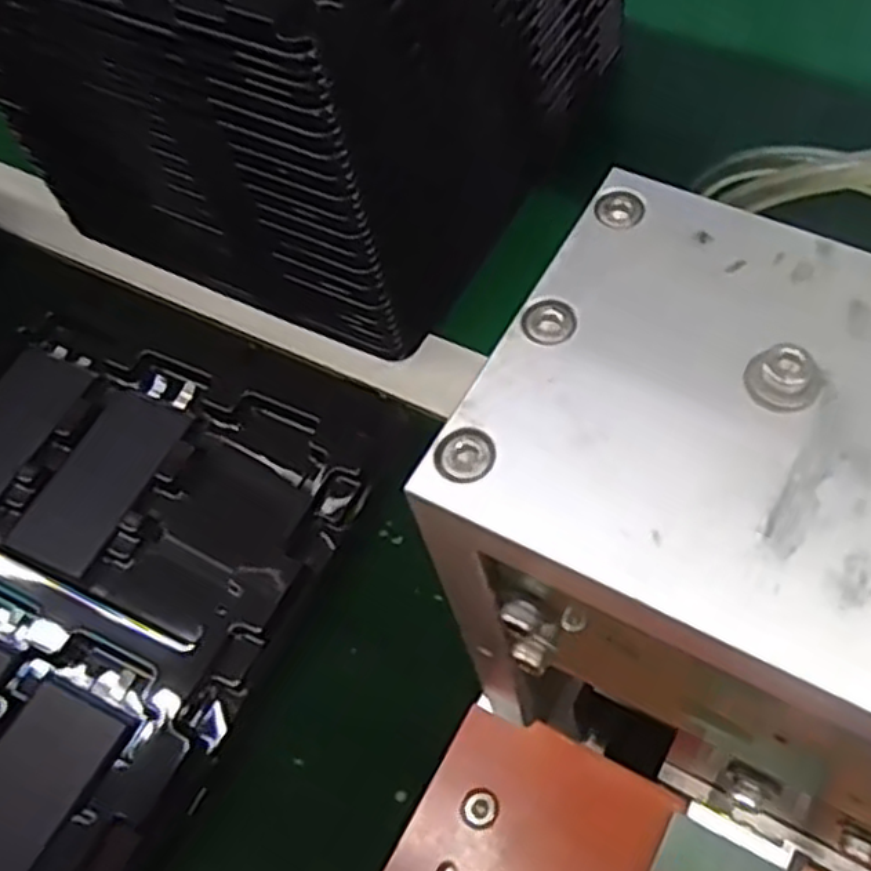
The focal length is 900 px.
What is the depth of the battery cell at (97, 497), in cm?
40.7
